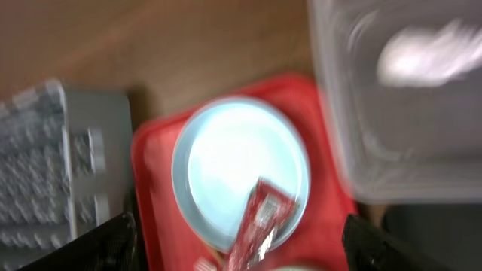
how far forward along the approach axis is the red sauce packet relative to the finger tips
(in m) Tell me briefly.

Approx. 0.150 m.

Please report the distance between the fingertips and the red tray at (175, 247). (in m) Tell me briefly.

Looks like 0.311 m.

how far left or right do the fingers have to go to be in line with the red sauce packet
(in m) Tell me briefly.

Maybe 0.035 m right.

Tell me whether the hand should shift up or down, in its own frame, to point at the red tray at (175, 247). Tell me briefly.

Go down.

